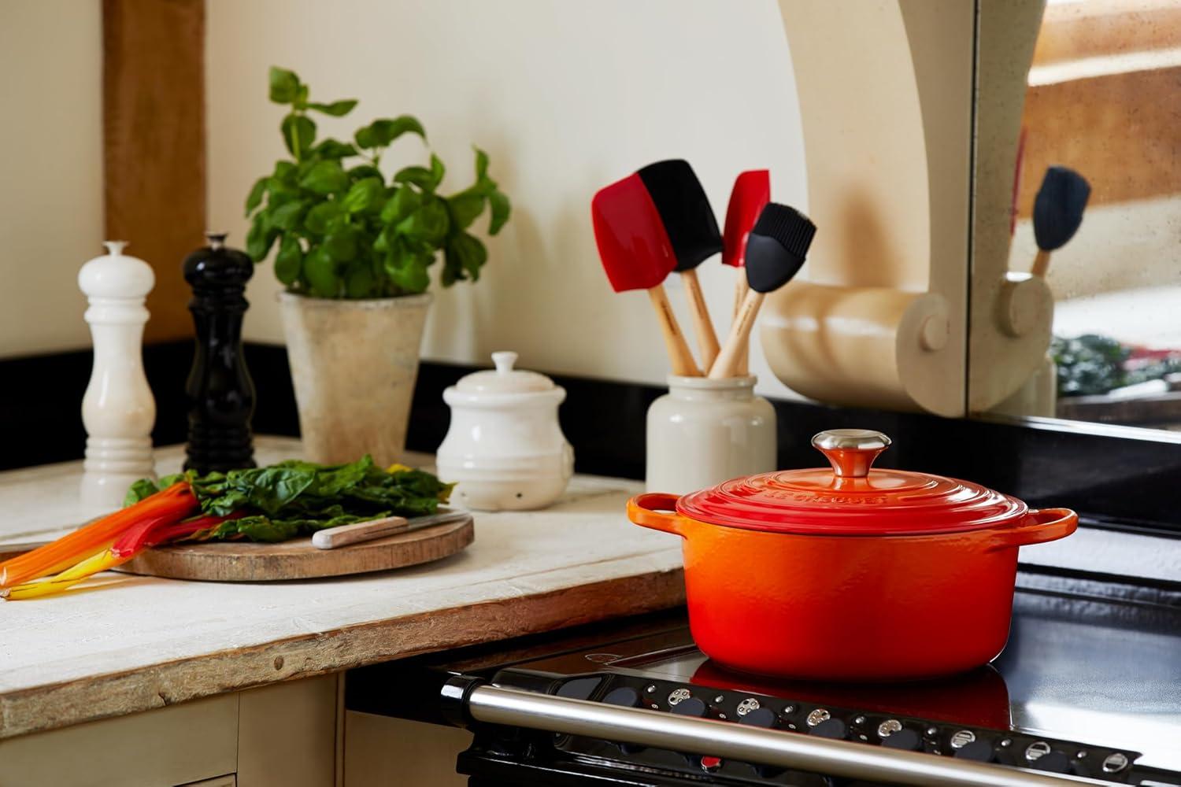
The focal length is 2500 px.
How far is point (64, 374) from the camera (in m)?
2.378
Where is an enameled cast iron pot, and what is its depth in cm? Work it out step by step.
Position in the image: (850, 567)
Opposite edges: (631, 518), (1070, 532)
Size in the image = sqrt((1070 - 631)^2 + (532 - 518)^2) = 439 px
Actual size ≈ 30.2 cm
Depth = focal length * actual size / size in the image = 2500 * 30.2 / 439 = 172.0 cm
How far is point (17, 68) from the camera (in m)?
2.366
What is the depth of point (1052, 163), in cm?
202.3
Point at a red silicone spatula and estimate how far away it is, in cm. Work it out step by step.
Position in the image: (741, 229)
Opposite edges: (738, 373), (748, 170)
Size in the image = sqrt((748 - 738)^2 + (373 - 170)^2) = 203 px
Actual size ≈ 17.0 cm
Depth = focal length * actual size / size in the image = 2500 * 17.0 / 203 = 209.4 cm
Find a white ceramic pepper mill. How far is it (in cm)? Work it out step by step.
Position in the image: (116, 378)
Opposite edges: (113, 508), (118, 241)
Size in the image = sqrt((118 - 113)^2 + (508 - 241)^2) = 267 px
Actual size ≈ 22.5 cm
Depth = focal length * actual size / size in the image = 2500 * 22.5 / 267 = 210.7 cm
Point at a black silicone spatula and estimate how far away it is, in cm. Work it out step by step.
Position in the image: (687, 236)
Opposite edges: (671, 160), (708, 366)
Size in the image = sqrt((708 - 671)^2 + (366 - 160)^2) = 209 px
Actual size ≈ 17.4 cm
Depth = focal length * actual size / size in the image = 2500 * 17.4 / 209 = 208.1 cm
